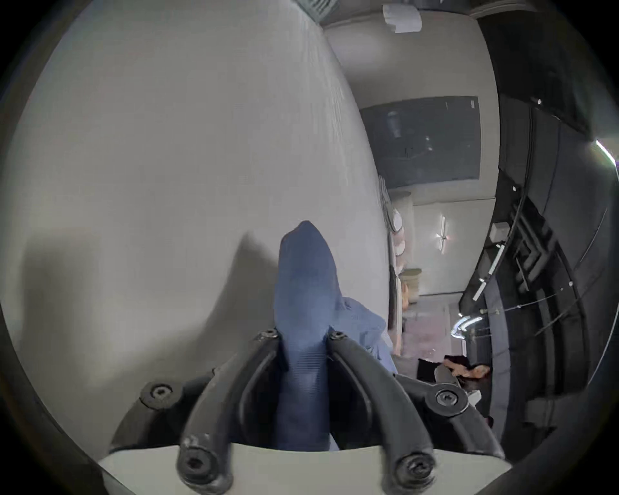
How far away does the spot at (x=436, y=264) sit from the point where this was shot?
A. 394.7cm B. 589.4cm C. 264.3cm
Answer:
A
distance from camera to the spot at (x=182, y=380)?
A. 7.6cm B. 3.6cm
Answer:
A
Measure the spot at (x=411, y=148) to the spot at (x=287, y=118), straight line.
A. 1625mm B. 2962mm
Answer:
B
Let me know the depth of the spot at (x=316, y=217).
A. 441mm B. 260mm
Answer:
B
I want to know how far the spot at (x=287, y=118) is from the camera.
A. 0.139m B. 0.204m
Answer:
B
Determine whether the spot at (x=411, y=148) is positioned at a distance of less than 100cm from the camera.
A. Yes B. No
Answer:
B
